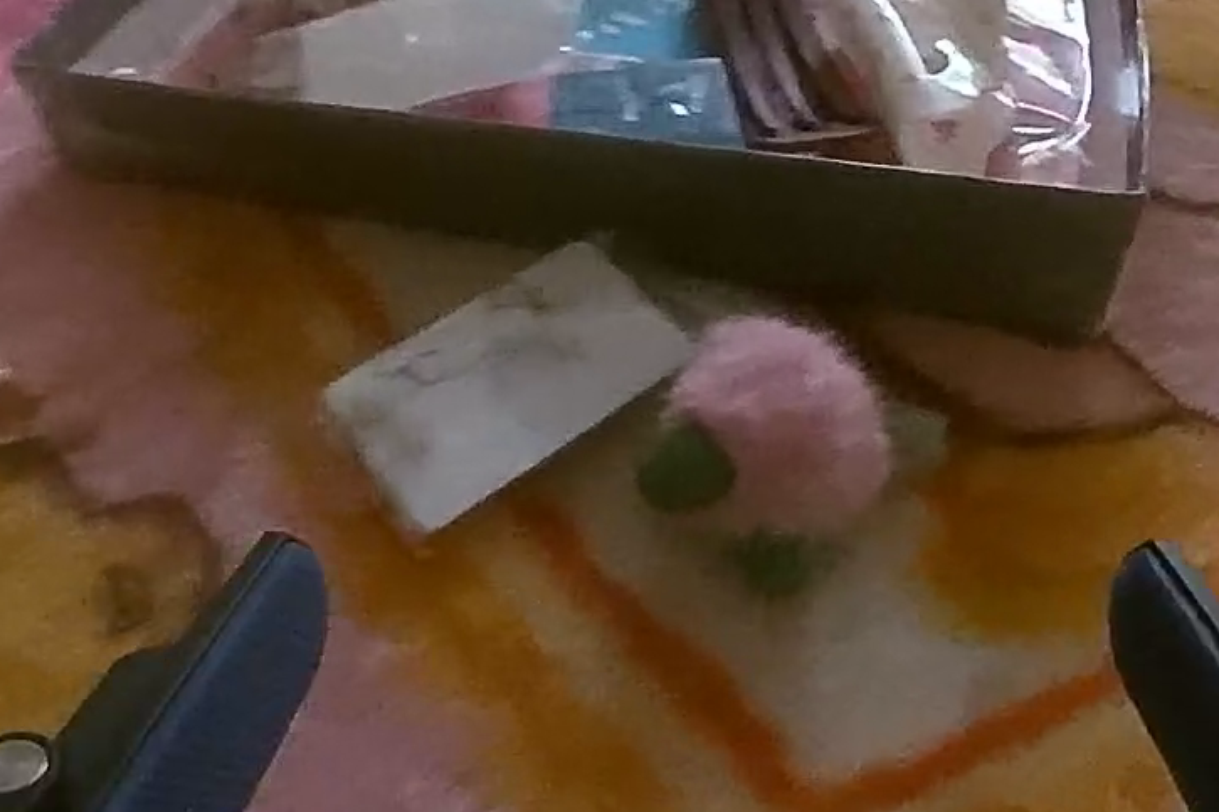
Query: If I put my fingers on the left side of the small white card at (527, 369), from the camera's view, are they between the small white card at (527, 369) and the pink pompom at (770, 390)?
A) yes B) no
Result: B
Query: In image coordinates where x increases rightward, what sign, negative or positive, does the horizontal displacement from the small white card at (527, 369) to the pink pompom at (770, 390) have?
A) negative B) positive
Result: B
